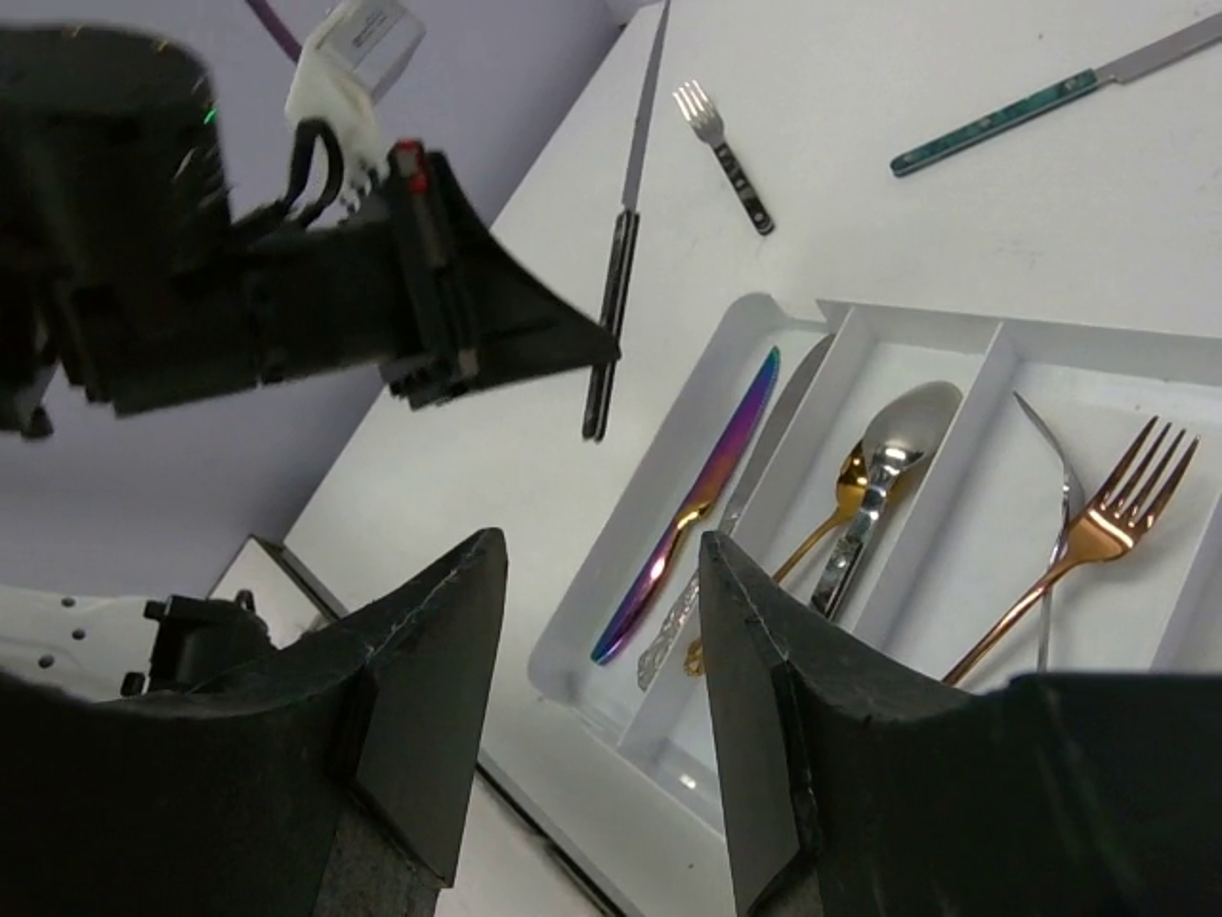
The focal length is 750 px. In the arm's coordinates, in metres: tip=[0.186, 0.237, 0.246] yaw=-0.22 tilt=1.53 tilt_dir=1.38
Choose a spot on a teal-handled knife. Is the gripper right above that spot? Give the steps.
Teal-handled knife: pixel (1007, 115)
Spot straight below the gripper: (960, 785)
Error right in the picture ≈ 0.124 m
Error up in the picture ≈ 0.352 m
Picture right, in the arm's axes = (cos(yaw), sin(yaw)) = (cos(-0.22), sin(-0.22)) = (0.976, -0.218)
Picture up, in the arm's axes = (-sin(yaw), cos(yaw)) = (0.218, 0.976)
Move = error right * picture right + error up * picture up = 0.124 * (0.976, -0.218) + 0.352 * (0.218, 0.976) = (0.198, 0.317) m
New position = tip + move = (0.186, 0.237) + (0.198, 0.317) = (0.384, 0.554) m
Distance to move = sqrt(0.198^2 + 0.317^2) = 0.374 m
Lined up (within 0.02 m)? 0.374 >= 0.02, so no
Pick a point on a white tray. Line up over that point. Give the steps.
White tray: pixel (961, 549)
Spot straight below the gripper: (960, 785)
Error right in the picture ≈ 0.027 m
Error up in the picture ≈ 0.096 m
Picture right, in the arm's axes = (cos(yaw), sin(yaw)) = (cos(-0.22), sin(-0.22)) = (0.976, -0.218)
Picture up, in the arm's axes = (-sin(yaw), cos(yaw)) = (0.218, 0.976)
Move = error right * picture right + error up * picture up = 0.027 * (0.976, -0.218) + 0.096 * (0.218, 0.976) = (0.047, 0.088) m
New position = tip + move = (0.186, 0.237) + (0.047, 0.088) = (0.233, 0.325) m
Distance to move = sqrt(0.047^2 + 0.088^2) = 0.100 m
Lined up before moving (within 0.02 m)? 0.100 >= 0.02, so no
